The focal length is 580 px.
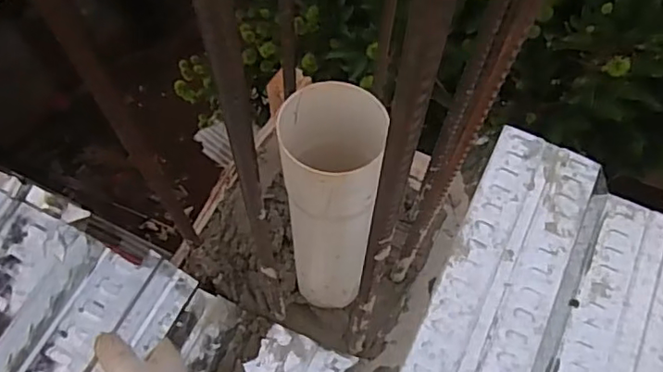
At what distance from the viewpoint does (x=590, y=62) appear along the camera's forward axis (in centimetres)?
106.9

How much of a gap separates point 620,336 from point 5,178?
2.350ft

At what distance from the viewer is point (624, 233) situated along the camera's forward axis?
755 mm

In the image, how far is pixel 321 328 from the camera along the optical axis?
2.166 feet

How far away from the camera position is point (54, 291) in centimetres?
59.9

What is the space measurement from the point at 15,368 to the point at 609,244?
0.703 m

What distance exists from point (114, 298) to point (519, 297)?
441mm

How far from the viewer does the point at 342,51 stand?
155.8 centimetres

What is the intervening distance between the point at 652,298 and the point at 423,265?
291mm

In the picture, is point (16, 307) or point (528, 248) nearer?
point (16, 307)

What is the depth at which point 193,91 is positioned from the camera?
2.373 m

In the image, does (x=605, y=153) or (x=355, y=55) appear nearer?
(x=605, y=153)

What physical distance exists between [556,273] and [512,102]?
804 mm

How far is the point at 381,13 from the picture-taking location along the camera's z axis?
4.931 ft

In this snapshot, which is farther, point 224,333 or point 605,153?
point 605,153

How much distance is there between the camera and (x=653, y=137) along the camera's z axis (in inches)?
51.43

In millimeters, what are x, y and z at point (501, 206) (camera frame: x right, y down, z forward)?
(208, 26, 706)

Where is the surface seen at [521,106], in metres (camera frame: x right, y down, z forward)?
(0.462, -0.192, 1.399)

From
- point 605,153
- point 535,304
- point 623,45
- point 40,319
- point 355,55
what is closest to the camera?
point 40,319

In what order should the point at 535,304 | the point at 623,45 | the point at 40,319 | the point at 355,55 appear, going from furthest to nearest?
the point at 355,55 > the point at 623,45 > the point at 535,304 > the point at 40,319

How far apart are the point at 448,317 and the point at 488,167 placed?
20.4 centimetres

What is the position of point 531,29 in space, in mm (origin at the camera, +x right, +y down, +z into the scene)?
(425, -335, 1229)

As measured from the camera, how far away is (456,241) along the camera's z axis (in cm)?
68.8
